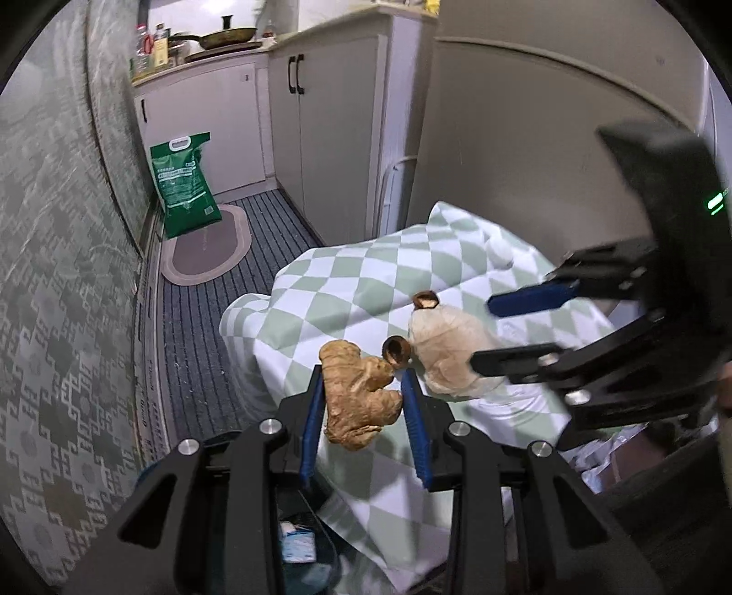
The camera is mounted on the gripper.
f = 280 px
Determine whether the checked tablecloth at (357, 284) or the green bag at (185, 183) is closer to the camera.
checked tablecloth
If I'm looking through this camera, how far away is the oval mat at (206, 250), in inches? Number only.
37.4
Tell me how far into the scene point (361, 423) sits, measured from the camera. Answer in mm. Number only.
101
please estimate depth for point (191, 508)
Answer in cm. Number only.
4.4
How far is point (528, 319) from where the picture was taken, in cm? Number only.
21.0
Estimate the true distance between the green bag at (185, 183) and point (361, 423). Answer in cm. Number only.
122.6
